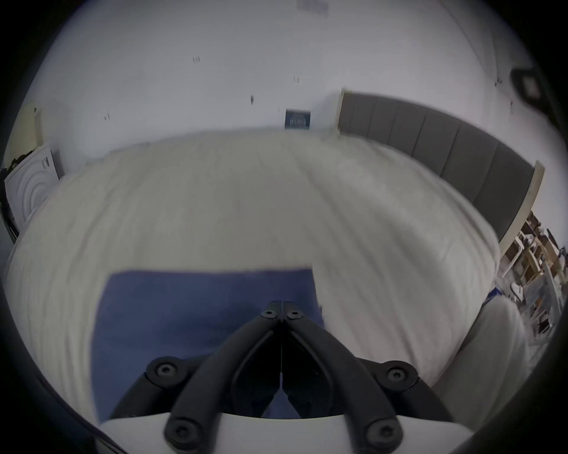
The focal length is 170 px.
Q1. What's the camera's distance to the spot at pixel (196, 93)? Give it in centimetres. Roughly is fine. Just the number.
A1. 68

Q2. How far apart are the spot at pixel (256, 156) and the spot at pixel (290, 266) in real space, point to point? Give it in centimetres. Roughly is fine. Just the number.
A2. 33

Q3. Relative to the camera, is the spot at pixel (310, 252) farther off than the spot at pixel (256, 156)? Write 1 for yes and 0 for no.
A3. 0

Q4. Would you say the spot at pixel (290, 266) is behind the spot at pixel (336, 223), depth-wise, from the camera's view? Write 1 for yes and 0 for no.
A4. 0

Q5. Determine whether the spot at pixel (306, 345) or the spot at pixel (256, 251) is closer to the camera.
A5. spot at pixel (306, 345)

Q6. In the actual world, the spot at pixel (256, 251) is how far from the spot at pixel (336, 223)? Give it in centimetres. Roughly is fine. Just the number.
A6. 13

